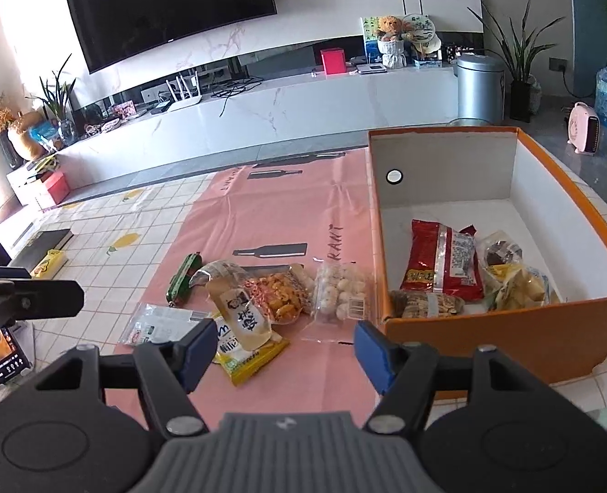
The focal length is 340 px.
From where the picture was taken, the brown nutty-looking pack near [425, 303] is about 27.6cm away.
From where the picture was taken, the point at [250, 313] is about 33.6cm away.
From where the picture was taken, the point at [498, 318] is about 18.0cm away.
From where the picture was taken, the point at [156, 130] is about 174.5cm away.
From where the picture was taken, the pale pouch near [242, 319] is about 33.4cm away.
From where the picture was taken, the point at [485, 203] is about 44.3cm away.
